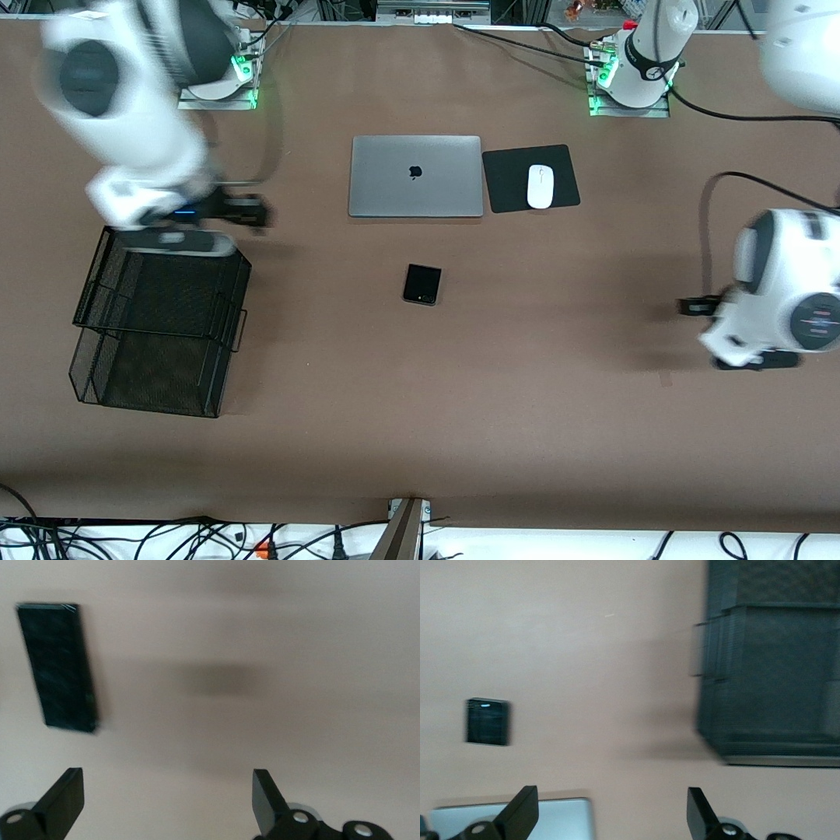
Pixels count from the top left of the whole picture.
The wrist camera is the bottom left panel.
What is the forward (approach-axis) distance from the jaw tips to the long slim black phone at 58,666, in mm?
Estimated 171 mm.
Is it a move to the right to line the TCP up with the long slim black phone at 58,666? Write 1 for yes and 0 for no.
0
